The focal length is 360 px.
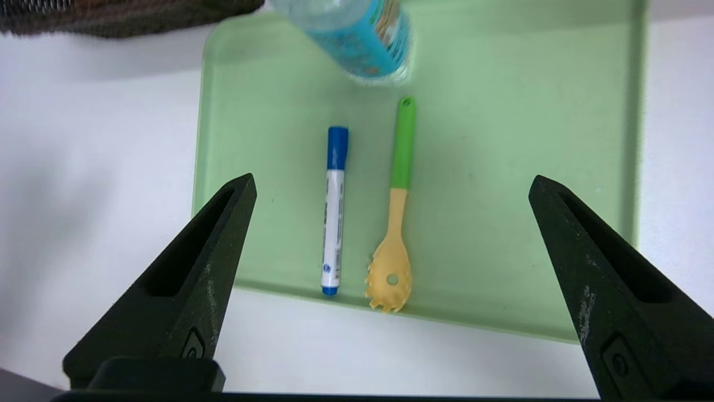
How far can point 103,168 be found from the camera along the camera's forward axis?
0.446m

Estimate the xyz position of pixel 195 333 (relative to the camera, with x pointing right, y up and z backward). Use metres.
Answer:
(-0.037, -0.028, -0.081)

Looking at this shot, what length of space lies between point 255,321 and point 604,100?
34.8 cm

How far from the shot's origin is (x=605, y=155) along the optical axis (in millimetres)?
262

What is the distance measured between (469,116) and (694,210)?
16.4cm

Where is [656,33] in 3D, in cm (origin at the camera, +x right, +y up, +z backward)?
(21.3, 12.4, -26.0)

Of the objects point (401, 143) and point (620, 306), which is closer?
point (620, 306)

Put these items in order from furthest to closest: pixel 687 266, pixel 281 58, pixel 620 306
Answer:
pixel 281 58
pixel 687 266
pixel 620 306

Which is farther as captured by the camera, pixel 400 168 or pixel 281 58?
pixel 281 58

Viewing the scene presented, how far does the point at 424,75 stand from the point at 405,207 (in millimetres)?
116

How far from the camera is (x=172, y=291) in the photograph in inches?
3.35

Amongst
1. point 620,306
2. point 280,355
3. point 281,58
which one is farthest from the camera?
point 281,58

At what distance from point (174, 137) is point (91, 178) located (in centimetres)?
14.1

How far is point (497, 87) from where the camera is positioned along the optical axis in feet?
0.958

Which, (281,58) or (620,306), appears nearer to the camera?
(620,306)

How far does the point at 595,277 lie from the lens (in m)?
0.088

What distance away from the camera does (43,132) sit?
0.495 m

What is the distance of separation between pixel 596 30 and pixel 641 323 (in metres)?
0.281

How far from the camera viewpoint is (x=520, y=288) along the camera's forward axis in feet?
0.895

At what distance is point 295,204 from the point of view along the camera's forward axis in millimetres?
345

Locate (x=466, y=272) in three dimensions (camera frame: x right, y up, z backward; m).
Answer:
(0.084, -0.053, -0.287)

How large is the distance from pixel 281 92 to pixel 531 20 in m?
0.231

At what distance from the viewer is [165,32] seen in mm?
416
